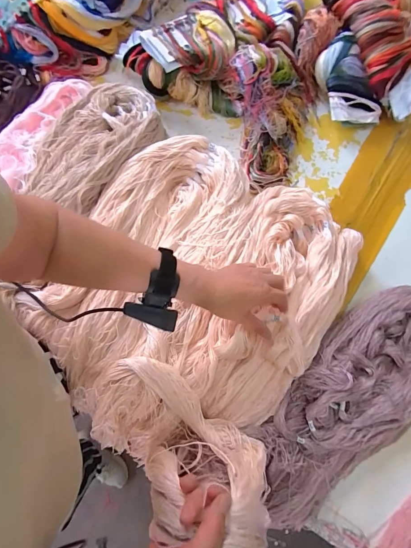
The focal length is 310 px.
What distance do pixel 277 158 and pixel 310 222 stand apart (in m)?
0.155

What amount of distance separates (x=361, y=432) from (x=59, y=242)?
20.77 inches

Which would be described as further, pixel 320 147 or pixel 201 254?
pixel 320 147

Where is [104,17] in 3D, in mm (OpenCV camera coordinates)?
(-203, -516, 620)

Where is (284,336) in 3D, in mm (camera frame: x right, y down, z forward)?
(124, 97, 476)

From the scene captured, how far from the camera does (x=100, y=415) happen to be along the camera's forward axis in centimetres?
47.4

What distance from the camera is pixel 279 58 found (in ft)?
1.872

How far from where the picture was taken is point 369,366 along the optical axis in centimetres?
50.8

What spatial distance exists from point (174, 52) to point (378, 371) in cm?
67.6

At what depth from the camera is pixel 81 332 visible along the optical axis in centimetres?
48.8

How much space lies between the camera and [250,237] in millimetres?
522

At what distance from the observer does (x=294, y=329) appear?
1.586 feet

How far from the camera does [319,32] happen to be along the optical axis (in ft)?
2.019

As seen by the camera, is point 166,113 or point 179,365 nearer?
point 179,365

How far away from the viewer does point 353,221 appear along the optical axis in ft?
1.971

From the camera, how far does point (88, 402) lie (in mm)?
500

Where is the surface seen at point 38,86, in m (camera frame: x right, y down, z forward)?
(-0.338, -0.379, 0.621)

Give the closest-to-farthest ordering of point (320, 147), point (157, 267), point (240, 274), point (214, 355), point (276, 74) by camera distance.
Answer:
point (157, 267), point (240, 274), point (214, 355), point (276, 74), point (320, 147)

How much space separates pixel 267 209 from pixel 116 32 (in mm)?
504

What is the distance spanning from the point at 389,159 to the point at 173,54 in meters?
0.468

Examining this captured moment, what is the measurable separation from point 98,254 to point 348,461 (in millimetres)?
511

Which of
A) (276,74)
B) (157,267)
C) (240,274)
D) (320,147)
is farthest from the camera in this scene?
(320,147)

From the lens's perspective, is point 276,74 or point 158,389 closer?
point 158,389
